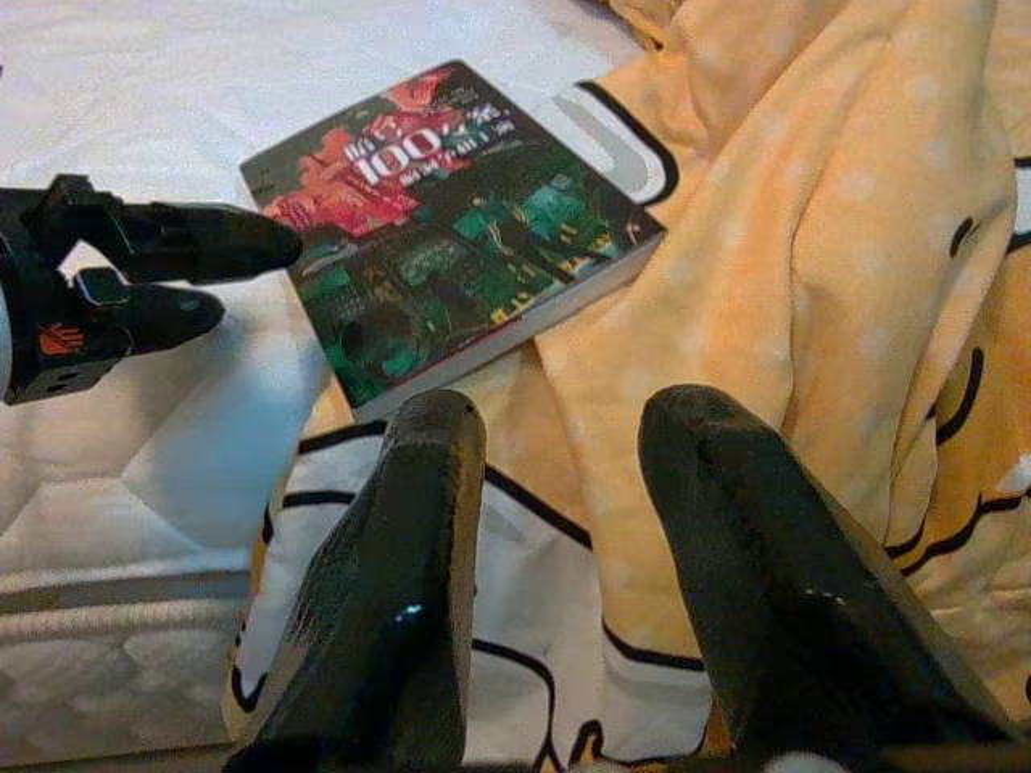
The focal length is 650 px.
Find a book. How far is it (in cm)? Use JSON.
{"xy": [451, 218], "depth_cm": 29.4}
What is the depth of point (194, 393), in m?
0.287
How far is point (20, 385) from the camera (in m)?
0.211
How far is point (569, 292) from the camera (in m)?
0.256
